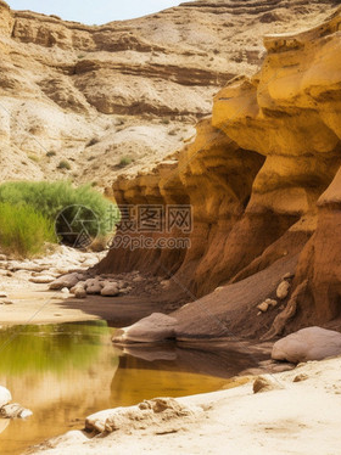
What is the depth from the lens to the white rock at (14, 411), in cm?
587.1
